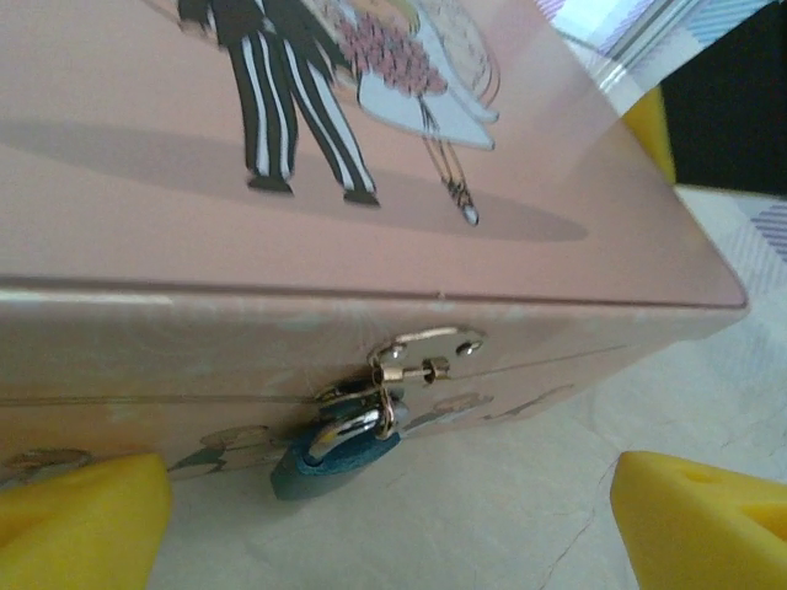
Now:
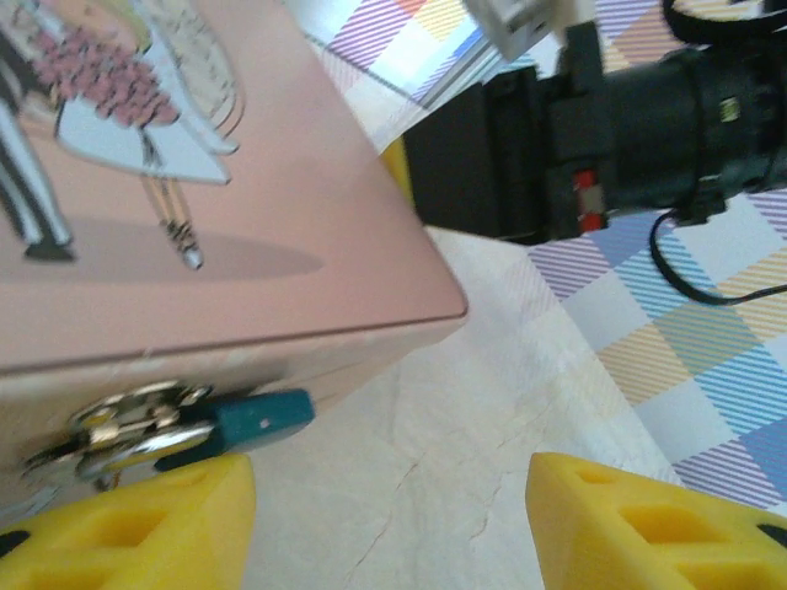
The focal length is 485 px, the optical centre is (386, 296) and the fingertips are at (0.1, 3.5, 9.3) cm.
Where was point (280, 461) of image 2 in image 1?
[474, 439]
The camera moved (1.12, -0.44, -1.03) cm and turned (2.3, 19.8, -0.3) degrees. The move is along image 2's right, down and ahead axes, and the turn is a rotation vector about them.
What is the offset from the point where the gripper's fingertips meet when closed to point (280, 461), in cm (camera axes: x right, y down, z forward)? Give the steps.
In image 1: (474, 439)
Lens distortion: small
Without the rotation = (474, 439) rotated by (-2.3, -19.8, 0.3) degrees = (304, 460)
Disparity in x = 304 − 280 = 24 px
Pixels from centre = 304 − 386 = -82 px
Depth = (focal length × move right − pixels from centre × move ahead) / disparity = (485 × 1.12 − (-82) × (-1.03)) / 24 = (543.2 − 84.46) / 24 = 458.74 / 24 = 19.1 cm
Right of the camera = (x − centre x) × depth / focal length = (280 − 386) × 19.1 / 485 = -4.2 cm
Down from the camera = (y − centre y) × depth / focal length = (461 − 296) × 19.1 / 485 = 6.5 cm
Offset = (right, down, depth) − fingertips = (-4.2, 6.5, 19.1) − (0.1, 3.5, 9.3) = (-4.3, 3.0, 9.8) cm
If I closed now, would that point be between the fingertips? no
